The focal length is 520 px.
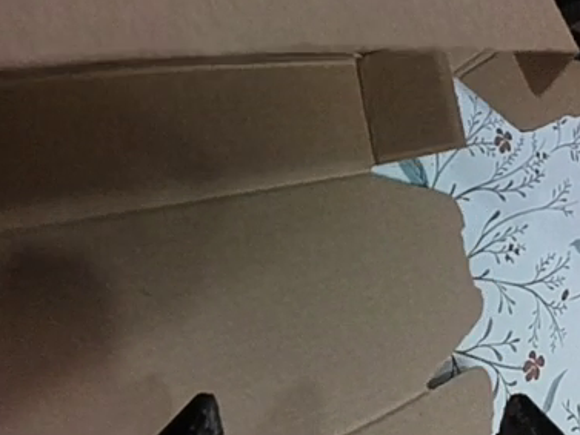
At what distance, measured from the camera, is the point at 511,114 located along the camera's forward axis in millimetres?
226

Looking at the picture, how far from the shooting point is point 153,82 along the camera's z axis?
0.164 m

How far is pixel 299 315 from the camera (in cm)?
18.5

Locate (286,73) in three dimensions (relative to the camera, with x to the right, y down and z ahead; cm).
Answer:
(-0.2, -5.3, 18.9)

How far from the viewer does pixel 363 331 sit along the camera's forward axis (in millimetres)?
198

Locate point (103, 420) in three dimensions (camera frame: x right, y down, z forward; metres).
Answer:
(-0.059, 0.064, 0.150)

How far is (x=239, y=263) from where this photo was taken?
0.576 ft

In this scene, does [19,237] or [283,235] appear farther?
[283,235]

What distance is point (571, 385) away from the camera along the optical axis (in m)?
0.270

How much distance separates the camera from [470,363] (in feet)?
0.753

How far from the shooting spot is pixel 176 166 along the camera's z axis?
0.547 feet

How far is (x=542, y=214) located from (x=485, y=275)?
0.192 ft

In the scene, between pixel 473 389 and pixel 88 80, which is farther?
pixel 473 389

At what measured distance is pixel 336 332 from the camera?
192mm

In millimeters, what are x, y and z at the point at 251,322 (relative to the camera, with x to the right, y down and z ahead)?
(-13, 35, 176)

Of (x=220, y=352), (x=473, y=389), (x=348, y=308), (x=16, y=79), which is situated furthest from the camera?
(x=473, y=389)

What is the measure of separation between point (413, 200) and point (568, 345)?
0.482 ft

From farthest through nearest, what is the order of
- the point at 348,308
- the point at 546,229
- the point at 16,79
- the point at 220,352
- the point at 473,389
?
the point at 546,229, the point at 473,389, the point at 348,308, the point at 220,352, the point at 16,79

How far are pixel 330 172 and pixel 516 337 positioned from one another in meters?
0.137

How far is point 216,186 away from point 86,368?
0.237 feet

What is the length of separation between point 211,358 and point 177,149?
0.069 m

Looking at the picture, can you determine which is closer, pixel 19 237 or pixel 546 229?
pixel 19 237

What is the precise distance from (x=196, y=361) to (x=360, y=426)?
72 mm
